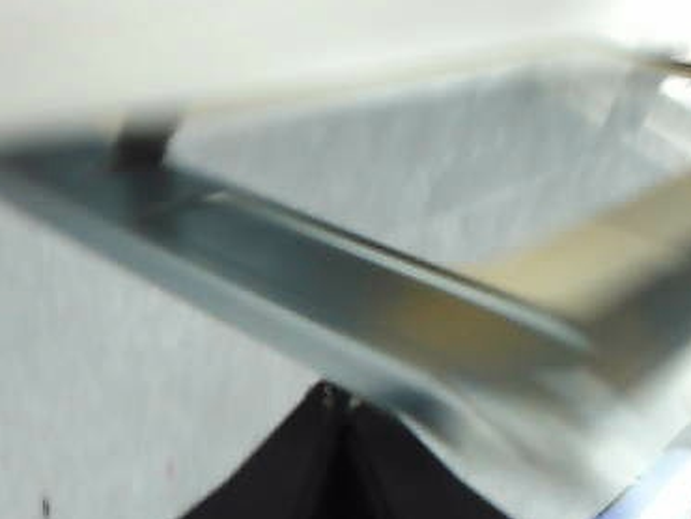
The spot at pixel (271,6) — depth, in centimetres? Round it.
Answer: It's roughly 14 cm from the lens.
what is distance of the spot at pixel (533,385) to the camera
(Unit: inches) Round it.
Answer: Approximately 5 in.
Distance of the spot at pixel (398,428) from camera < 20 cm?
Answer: yes
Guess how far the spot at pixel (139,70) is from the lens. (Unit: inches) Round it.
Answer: Maybe 6 in.
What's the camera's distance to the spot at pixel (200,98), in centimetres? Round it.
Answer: About 16 cm from the camera.
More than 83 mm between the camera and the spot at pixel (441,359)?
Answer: yes
